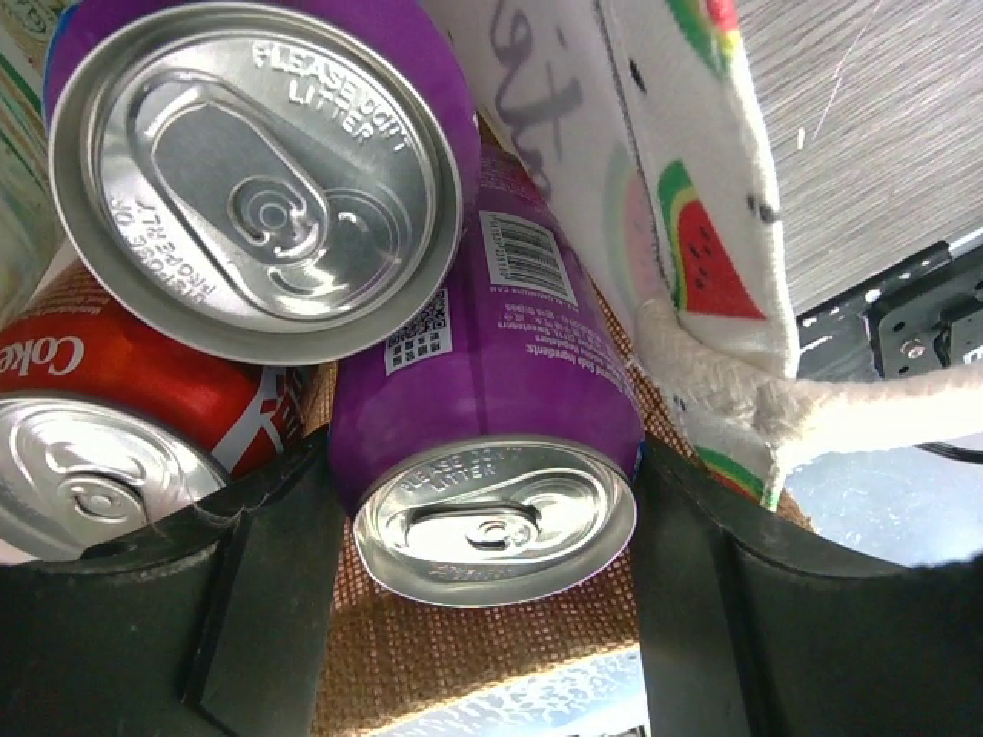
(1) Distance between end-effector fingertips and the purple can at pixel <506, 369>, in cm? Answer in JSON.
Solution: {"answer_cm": 4.9}
